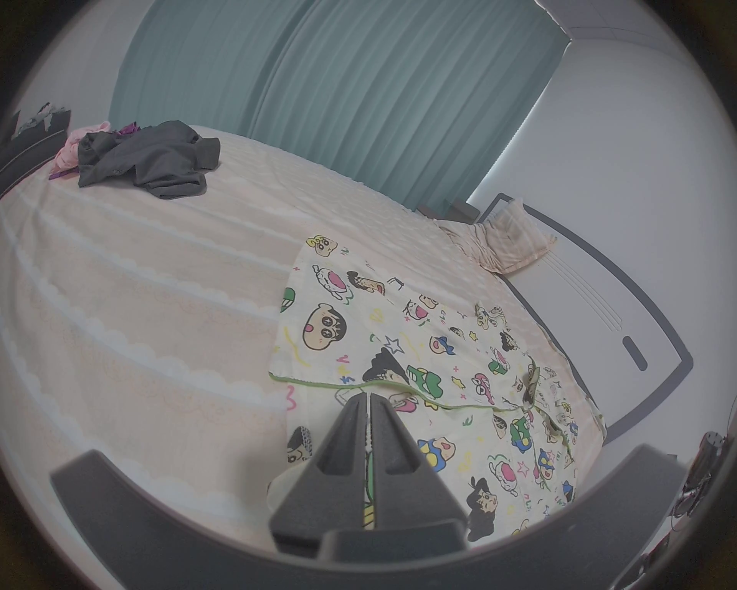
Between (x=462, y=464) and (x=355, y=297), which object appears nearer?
(x=462, y=464)

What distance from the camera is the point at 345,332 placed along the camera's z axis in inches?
7.91

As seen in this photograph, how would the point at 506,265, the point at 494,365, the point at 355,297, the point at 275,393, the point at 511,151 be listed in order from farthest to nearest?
the point at 511,151, the point at 506,265, the point at 494,365, the point at 355,297, the point at 275,393

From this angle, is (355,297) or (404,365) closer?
(404,365)

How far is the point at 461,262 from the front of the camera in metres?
0.729

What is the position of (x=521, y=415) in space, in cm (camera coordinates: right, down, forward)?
(23.1, 18.0, 22.3)

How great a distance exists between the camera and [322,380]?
151mm

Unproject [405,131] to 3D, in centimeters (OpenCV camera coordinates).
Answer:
(26.2, -111.6, 110.6)

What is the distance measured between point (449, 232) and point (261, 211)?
39.56 inches

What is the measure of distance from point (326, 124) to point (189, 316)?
1.441 m

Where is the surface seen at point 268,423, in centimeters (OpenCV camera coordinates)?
(-6.5, 8.4, 10.8)

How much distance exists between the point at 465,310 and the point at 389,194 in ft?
4.212

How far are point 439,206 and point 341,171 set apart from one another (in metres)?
0.882

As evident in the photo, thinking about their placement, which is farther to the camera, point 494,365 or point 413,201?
point 413,201

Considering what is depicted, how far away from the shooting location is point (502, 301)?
67.2 cm

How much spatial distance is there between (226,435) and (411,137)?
5.330 feet

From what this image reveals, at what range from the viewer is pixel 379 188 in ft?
4.497

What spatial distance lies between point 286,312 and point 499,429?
293 millimetres

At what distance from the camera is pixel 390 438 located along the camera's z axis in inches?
2.44

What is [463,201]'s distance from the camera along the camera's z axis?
1479 millimetres

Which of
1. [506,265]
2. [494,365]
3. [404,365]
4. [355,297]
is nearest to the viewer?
[404,365]

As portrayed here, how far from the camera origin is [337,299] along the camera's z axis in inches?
9.02

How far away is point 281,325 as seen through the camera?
165 mm
